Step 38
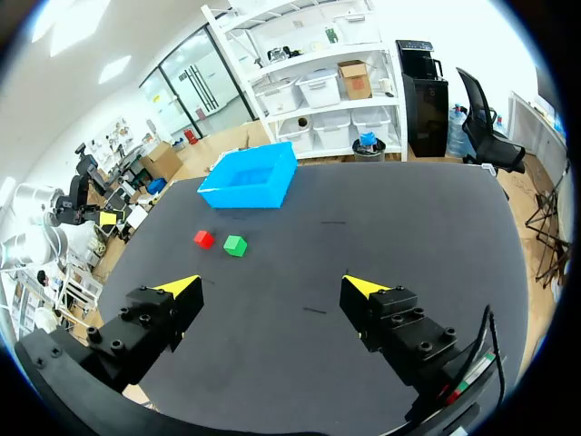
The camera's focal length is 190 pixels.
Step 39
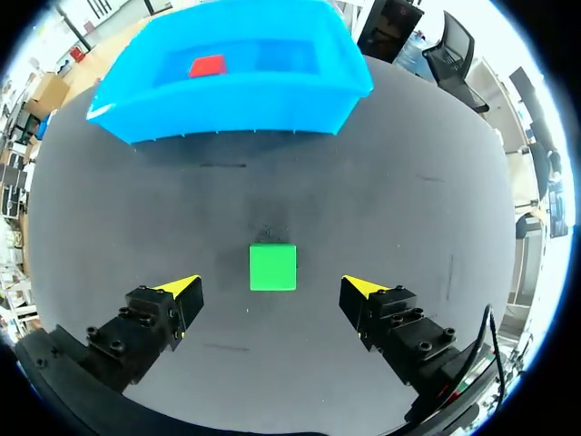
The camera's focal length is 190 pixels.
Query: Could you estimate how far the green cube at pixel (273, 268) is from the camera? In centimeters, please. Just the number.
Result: 12
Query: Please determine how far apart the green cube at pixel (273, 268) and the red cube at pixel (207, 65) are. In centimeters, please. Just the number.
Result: 18
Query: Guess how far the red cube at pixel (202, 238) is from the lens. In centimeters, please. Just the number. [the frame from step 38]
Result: 40
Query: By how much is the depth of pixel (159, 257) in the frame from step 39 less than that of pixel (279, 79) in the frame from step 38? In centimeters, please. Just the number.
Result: 141
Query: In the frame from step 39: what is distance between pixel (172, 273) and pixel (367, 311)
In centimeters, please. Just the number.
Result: 15
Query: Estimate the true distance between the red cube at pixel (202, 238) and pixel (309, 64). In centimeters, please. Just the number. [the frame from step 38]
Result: 172
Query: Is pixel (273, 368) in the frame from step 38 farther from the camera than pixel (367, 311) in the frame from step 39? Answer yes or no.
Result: yes
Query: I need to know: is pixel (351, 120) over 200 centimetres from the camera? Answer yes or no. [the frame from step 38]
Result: no
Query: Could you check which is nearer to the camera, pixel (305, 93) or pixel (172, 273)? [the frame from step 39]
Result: pixel (305, 93)
